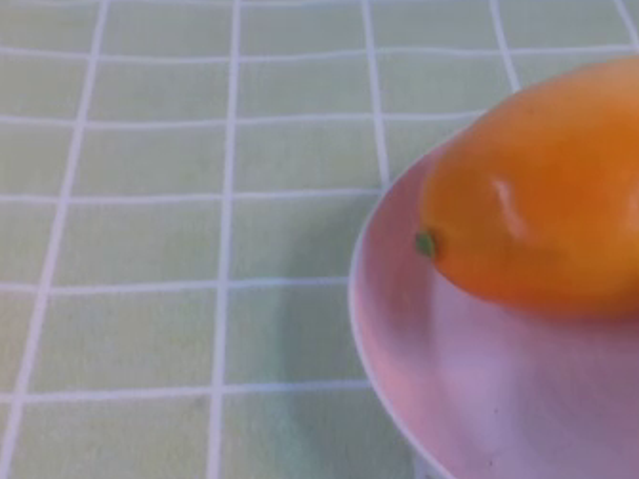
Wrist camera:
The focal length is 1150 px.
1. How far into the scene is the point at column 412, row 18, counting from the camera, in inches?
17.3 inches
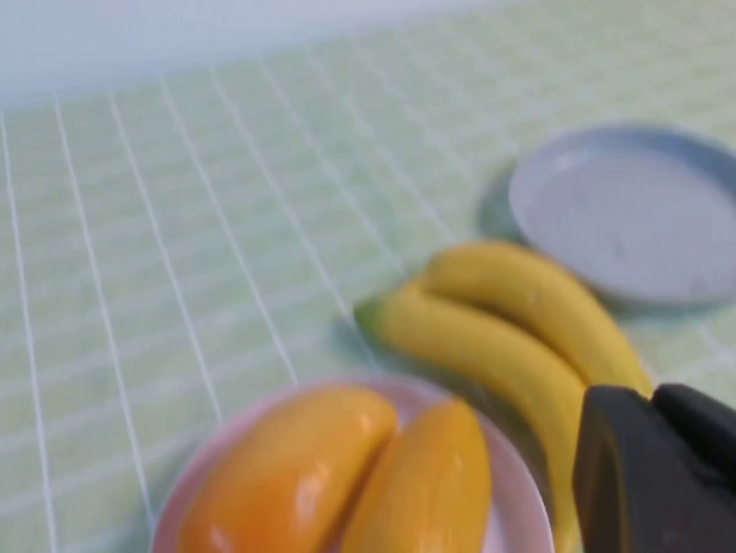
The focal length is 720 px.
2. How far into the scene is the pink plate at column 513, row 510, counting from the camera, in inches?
14.3 inches
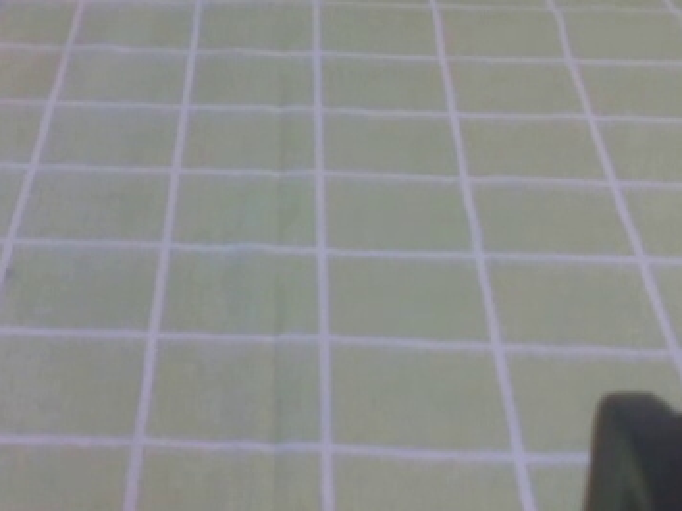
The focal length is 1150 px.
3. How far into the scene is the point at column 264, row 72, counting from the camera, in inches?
17.4 inches
